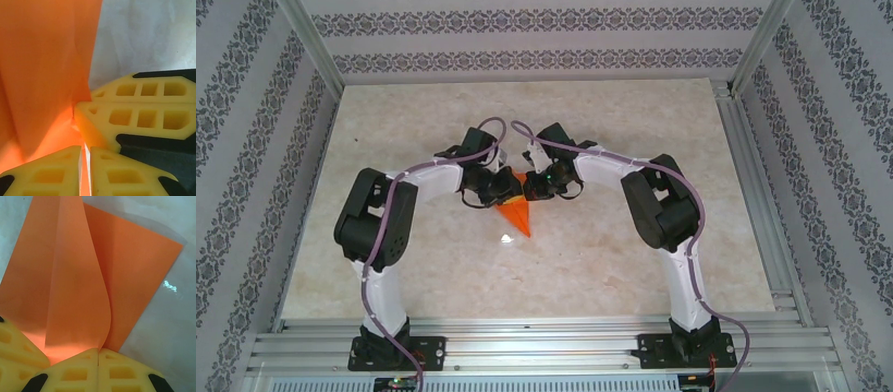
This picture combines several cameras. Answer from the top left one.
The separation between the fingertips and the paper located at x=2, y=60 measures 6 centimetres.
